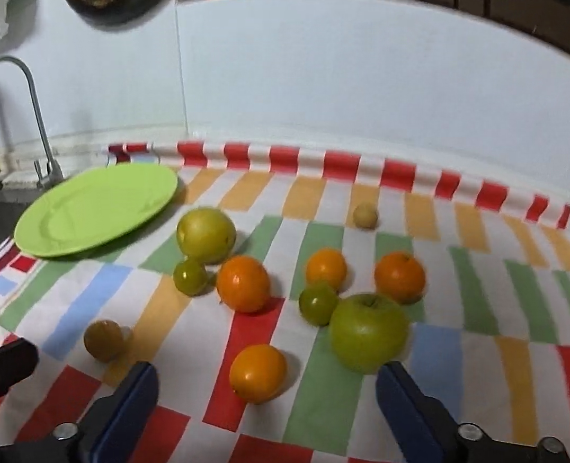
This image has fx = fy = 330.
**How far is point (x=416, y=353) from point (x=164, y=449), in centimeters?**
Close to 17.6cm.

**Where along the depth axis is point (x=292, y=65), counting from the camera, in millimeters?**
That's 384mm.

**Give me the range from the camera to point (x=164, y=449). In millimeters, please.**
Point (x=164, y=449) sits about 144mm away.

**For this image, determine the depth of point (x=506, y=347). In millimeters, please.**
It's roughly 204mm from the lens.

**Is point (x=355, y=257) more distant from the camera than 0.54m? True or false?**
false

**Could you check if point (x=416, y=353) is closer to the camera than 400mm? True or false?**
true

